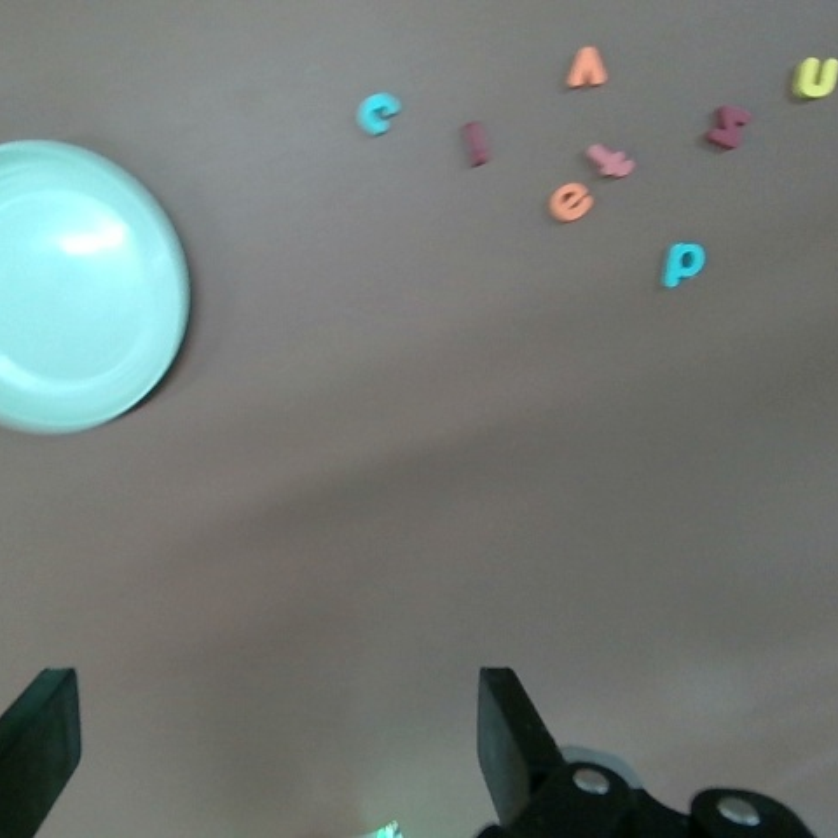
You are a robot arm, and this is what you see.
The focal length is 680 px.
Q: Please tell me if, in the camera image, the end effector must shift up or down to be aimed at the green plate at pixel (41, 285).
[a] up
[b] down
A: [a]
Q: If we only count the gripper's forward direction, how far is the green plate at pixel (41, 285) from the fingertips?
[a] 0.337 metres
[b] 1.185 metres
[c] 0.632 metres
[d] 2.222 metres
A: [a]
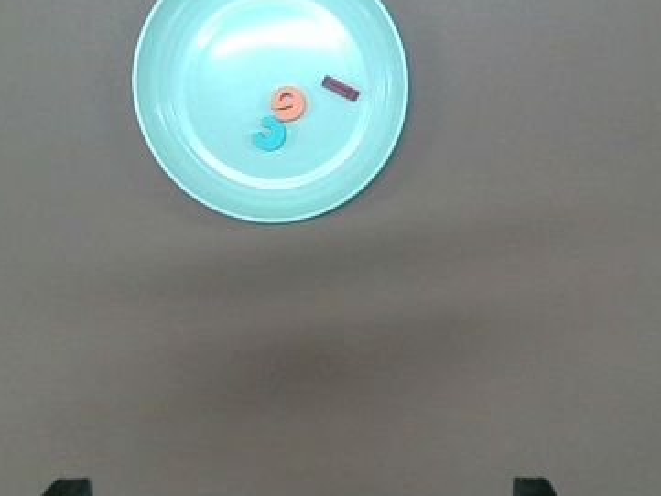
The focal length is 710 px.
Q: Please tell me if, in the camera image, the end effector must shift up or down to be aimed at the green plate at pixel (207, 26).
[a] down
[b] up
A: [b]
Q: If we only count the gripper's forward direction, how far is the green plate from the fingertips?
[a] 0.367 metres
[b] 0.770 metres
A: [a]
